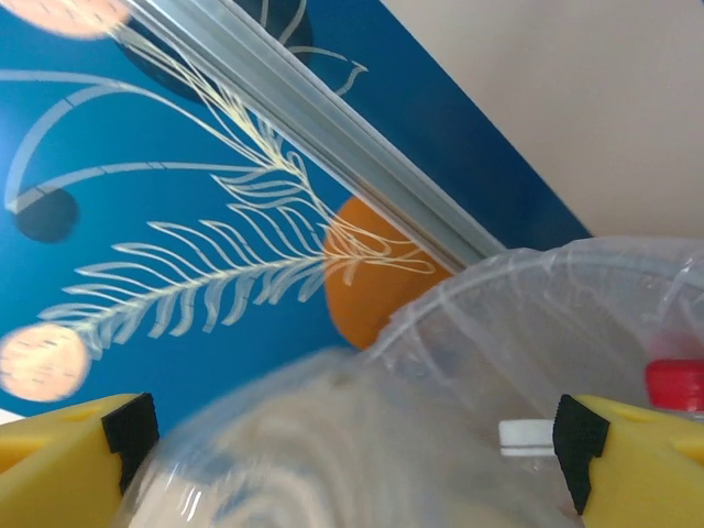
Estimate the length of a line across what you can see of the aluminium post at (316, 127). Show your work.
Actual span: about 4.9 cm
Opposite edges: (300, 148), (340, 98)
Span in the image = sqrt((340 - 300)^2 + (148 - 98)^2) = 64 px
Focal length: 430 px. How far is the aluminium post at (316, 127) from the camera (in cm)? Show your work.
Distance from the camera = focal length * actual span / span in the image = 430 * 4.9 / 64 = 32.9 cm
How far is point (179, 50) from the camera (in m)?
0.29
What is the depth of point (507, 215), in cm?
32.9
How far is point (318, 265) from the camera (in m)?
0.35
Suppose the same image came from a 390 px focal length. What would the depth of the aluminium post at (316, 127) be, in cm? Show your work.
Distance from the camera = focal length * actual span / span in the image = 390 * 4.9 / 64 = 29.9 cm
